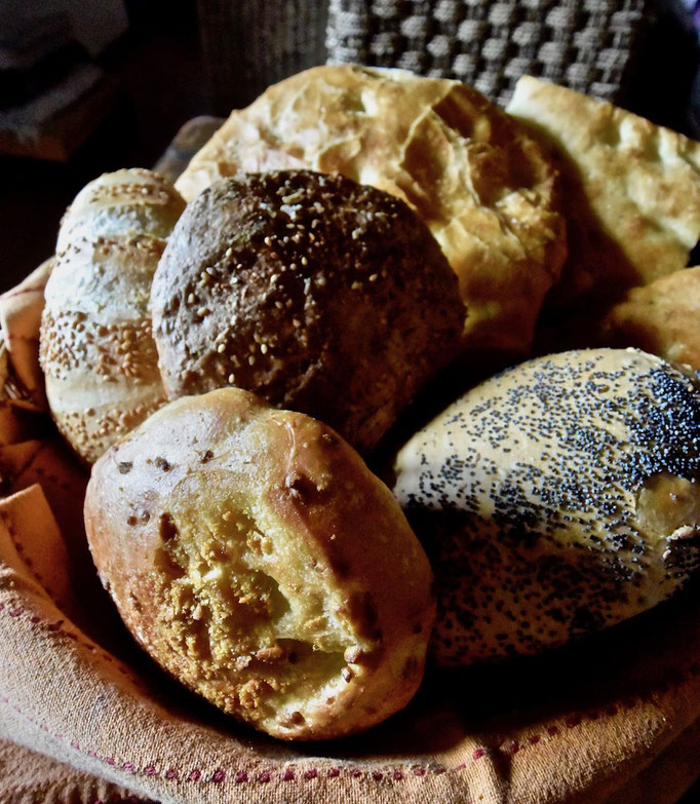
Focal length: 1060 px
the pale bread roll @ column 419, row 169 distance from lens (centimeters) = 31
